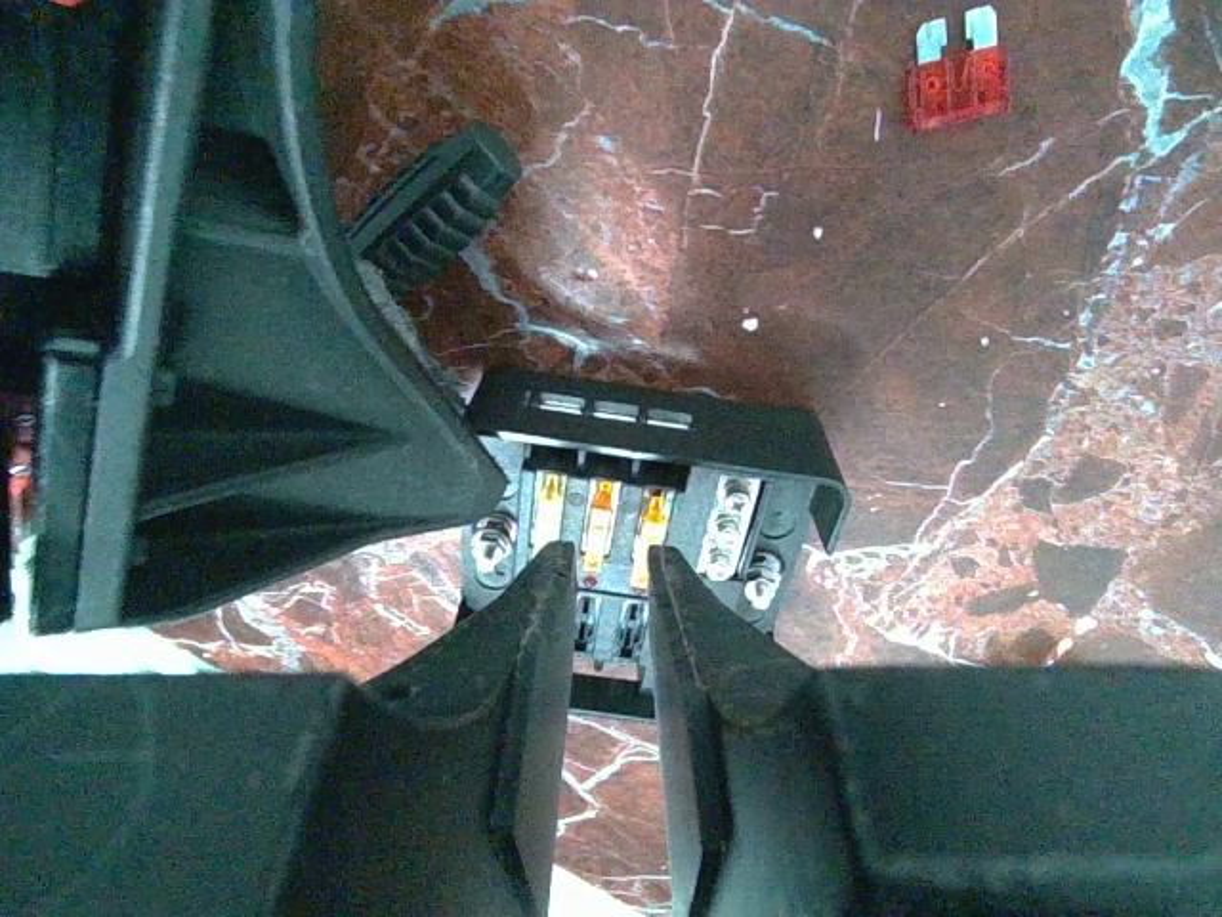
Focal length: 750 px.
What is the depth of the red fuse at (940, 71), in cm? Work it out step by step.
Real size ≈ 1.9 cm
Opposite edges: (905, 80), (1005, 56)
Size in the image = √((1005 - 905)² + (80 - 56)²) = 103 px
Distance from the camera = focal length × real size / size in the image = 750 × 1.9 / 103 = 13.8 cm
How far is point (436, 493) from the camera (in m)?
0.151
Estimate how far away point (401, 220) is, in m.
0.148
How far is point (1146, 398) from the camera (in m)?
0.179
